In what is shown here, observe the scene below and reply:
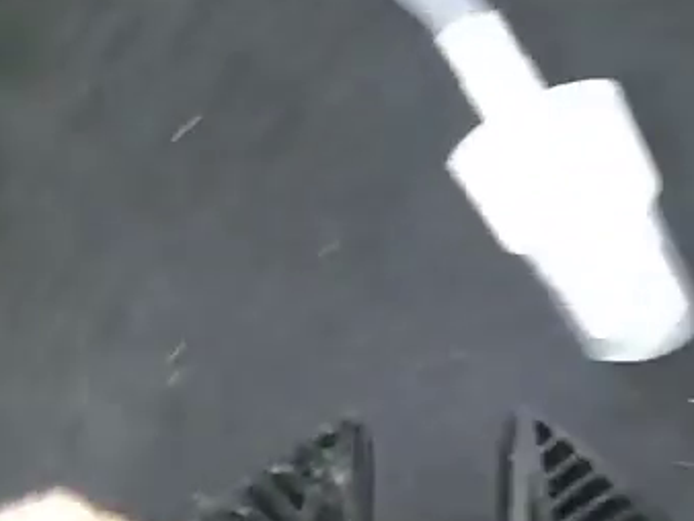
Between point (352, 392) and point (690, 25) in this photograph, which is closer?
point (690, 25)

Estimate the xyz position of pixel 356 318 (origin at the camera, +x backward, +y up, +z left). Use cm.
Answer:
(-16.7, -1.1, -0.2)

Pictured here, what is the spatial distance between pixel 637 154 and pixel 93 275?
0.097 m

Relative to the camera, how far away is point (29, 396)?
0.596 ft

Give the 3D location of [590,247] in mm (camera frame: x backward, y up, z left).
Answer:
(-156, 2, -42)

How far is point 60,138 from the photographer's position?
0.162m

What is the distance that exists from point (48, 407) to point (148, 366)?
0.022m

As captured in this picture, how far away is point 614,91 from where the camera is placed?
14.7 cm

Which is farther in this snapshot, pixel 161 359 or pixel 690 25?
pixel 161 359

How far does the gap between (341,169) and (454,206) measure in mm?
20

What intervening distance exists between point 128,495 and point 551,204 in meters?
0.102

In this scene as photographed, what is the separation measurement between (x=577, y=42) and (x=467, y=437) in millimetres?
75

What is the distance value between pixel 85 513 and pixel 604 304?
0.366ft

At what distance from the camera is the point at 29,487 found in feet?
0.623

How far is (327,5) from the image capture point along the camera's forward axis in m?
0.148

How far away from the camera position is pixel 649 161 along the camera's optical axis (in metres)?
0.150

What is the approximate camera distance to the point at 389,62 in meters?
0.150

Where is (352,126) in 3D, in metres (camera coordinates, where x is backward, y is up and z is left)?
(-0.155, 0.022, -0.001)

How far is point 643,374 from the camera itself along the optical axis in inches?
6.44

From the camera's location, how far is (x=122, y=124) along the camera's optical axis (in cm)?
16.0
